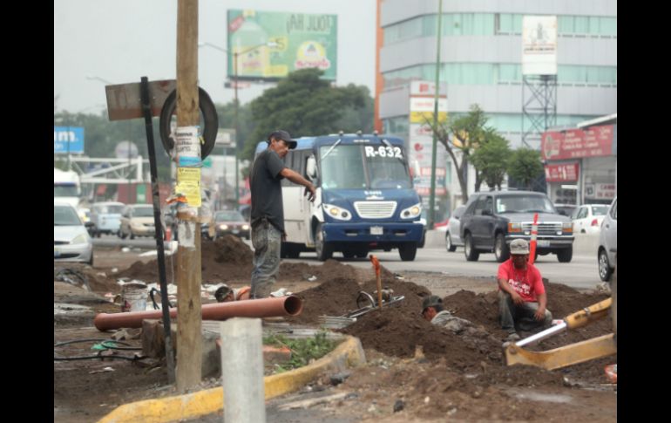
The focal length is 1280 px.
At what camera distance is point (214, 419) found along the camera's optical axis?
8.63m

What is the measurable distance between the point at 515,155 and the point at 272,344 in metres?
54.6

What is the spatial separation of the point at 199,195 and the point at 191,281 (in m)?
0.65

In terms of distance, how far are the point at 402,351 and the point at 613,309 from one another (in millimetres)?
2533

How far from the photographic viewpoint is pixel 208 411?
8.87 meters

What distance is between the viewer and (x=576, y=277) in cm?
2364

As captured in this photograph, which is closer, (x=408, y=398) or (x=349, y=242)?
(x=408, y=398)

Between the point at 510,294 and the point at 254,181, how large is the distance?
2.85 meters

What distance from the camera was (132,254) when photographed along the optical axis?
40562mm

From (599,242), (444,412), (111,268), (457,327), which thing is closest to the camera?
(444,412)

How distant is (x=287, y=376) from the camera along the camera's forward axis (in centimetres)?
935

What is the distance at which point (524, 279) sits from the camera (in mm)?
12820

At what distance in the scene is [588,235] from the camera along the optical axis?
4116 cm

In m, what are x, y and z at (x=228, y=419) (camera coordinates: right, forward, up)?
(-0.49, 5.88, -0.96)

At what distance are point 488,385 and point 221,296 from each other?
18.5 ft

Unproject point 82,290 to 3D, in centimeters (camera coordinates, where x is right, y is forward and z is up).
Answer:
(-399, 2009, -125)

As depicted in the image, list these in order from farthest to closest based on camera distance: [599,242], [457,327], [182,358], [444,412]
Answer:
1. [599,242]
2. [457,327]
3. [182,358]
4. [444,412]

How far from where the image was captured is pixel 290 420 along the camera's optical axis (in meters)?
8.28

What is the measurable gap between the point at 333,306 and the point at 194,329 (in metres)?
5.85

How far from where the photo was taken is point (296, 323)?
13180mm

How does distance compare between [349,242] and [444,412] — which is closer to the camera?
[444,412]

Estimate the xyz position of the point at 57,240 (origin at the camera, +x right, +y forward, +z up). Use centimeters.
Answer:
(-613, 2819, -64)
